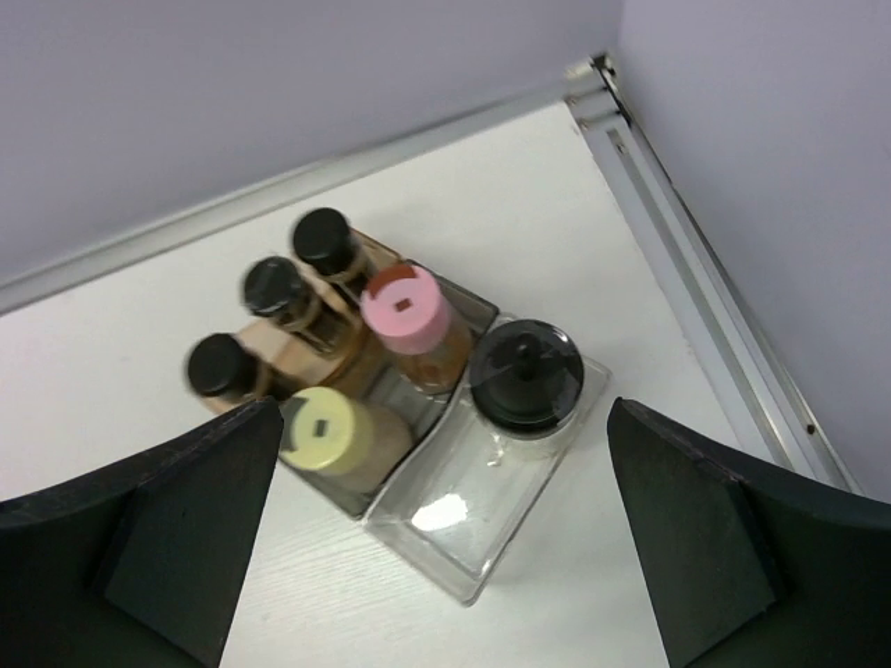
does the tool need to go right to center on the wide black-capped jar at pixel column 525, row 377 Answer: Yes
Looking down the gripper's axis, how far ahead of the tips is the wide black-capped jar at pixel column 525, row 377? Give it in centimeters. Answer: 8.5
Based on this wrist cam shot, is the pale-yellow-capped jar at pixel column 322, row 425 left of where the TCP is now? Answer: Yes
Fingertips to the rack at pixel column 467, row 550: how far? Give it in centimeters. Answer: 25.5
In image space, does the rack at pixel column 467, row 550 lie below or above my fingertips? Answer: Below
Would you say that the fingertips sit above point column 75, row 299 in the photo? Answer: No
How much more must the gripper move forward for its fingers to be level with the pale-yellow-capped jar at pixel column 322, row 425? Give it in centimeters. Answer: 7.8
